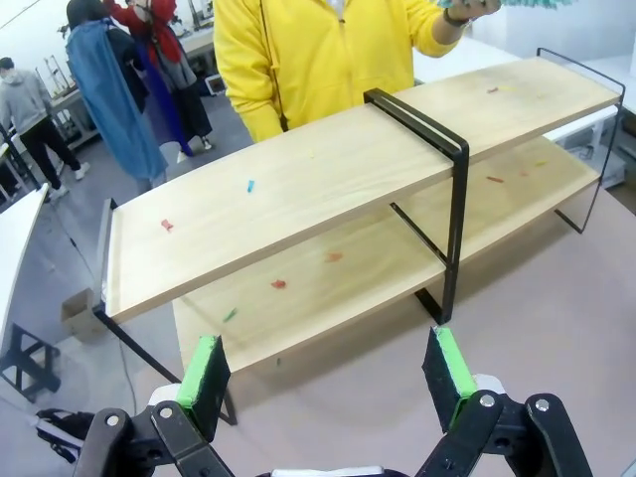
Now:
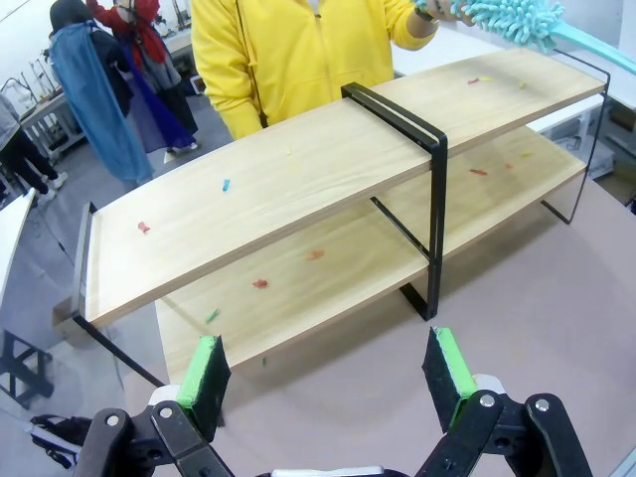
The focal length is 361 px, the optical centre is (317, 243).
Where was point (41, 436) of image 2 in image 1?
[46, 430]
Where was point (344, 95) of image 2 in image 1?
[366, 101]
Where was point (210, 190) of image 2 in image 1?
[234, 190]
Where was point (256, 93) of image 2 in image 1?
[278, 96]
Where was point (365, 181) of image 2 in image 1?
[387, 186]
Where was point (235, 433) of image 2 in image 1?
[245, 432]
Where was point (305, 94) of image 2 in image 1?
[324, 98]
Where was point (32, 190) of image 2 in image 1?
[45, 185]
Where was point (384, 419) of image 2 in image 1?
[396, 422]
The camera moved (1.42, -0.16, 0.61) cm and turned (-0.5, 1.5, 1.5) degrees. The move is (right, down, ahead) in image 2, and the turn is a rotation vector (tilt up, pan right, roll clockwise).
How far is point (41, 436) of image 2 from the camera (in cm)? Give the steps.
In image 1: (46, 430)
Lens distortion: too large to triangulate
Estimated depth ≈ 106.2 cm
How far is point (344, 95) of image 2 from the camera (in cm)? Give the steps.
In image 1: (366, 101)
Lens distortion: too large to triangulate
Estimated depth ≈ 49.2 cm
